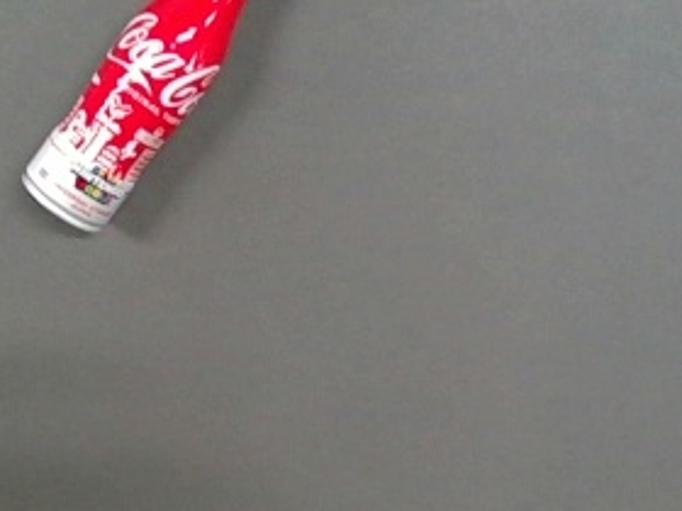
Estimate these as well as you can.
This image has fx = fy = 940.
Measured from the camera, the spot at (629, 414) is 57.9 cm away.
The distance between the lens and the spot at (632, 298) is 56.7 cm.
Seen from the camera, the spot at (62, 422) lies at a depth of 56.9 cm.
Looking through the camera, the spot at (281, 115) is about 54.5 cm away.
